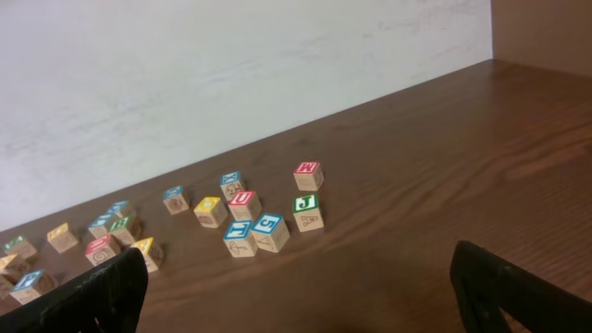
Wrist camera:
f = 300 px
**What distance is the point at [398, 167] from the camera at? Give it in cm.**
around 41.2 cm

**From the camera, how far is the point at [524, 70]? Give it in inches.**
around 21.8 in

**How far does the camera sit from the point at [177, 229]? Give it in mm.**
around 437 mm

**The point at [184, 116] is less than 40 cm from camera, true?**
no

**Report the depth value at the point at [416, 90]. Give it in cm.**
around 61.9 cm

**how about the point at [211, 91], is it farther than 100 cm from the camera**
no

